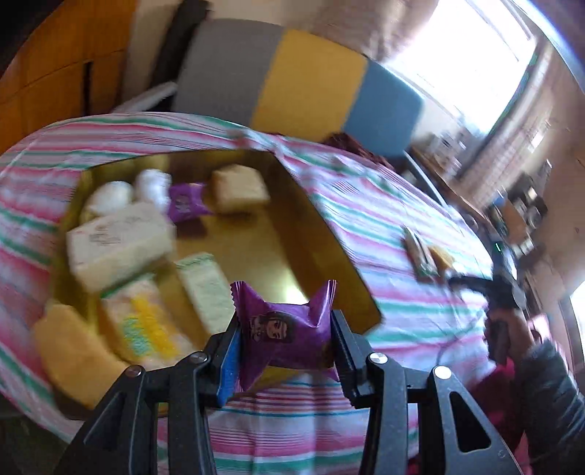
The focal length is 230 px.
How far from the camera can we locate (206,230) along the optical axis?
0.809 ft

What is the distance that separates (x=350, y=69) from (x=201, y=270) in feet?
3.298

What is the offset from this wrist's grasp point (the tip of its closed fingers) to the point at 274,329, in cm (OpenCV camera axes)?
(-0.5, -0.4, -4.1)

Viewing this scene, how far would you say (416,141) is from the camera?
117.1 centimetres

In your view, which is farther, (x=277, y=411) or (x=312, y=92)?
(x=312, y=92)

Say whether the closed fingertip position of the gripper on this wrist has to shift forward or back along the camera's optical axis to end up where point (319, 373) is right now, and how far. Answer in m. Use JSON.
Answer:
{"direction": "forward", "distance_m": 0.058}

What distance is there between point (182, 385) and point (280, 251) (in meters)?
0.213

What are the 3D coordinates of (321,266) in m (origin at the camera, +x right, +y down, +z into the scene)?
(0.040, 0.014, 0.257)

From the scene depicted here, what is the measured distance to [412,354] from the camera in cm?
23.1

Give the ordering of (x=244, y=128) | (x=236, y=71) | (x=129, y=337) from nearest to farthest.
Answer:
(x=129, y=337) → (x=244, y=128) → (x=236, y=71)

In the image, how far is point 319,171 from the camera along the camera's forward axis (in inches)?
16.46

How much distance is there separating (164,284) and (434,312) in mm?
380

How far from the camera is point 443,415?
0.041 metres

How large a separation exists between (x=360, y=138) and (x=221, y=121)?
0.716 meters

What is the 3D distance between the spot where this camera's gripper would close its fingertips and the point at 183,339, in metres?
0.083

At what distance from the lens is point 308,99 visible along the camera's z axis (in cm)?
77.1

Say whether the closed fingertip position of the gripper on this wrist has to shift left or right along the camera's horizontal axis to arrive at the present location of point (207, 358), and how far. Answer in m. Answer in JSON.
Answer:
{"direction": "left", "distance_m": 0.029}

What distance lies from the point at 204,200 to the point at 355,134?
0.884m

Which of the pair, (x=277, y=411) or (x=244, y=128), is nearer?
(x=277, y=411)

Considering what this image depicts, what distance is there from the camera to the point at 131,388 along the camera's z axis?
0.051 metres

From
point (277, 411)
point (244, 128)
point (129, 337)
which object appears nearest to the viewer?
point (129, 337)

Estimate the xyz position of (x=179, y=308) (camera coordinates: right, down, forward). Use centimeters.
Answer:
(-9.7, 4.8, 18.0)

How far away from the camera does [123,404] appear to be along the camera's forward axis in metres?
0.045

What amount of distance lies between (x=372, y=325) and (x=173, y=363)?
17.3 cm

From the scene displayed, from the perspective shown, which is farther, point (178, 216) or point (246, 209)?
point (246, 209)

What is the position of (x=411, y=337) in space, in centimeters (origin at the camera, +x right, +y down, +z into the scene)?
(16.2, 10.8, 24.9)

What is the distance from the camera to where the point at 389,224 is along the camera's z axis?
40.8cm
